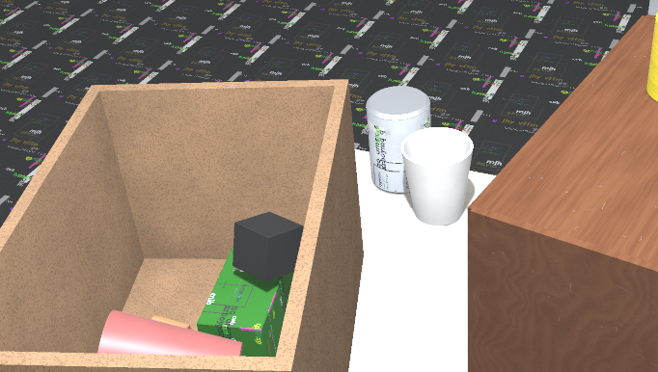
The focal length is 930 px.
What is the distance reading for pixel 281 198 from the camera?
0.979 meters

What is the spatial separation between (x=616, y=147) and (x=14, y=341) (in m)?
0.486

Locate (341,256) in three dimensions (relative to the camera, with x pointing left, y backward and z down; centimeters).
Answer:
(-1.1, -83.8, 6.4)

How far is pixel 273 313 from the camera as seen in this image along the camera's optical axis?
87.0 centimetres

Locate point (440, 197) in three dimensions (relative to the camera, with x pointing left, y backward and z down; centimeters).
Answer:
(-12.3, -102.7, 1.2)

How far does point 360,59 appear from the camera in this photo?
274.7 centimetres

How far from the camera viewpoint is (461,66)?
2659 millimetres

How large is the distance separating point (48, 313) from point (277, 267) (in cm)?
20.7

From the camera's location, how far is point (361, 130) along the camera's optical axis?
2.426 meters

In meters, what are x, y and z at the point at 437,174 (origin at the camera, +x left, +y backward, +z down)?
(-0.117, -1.005, -0.012)

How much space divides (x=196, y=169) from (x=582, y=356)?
494 mm

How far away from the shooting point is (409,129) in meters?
1.063

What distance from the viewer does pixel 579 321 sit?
585mm

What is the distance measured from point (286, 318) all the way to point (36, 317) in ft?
0.869

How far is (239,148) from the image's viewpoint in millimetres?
948

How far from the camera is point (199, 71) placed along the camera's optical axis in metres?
2.773
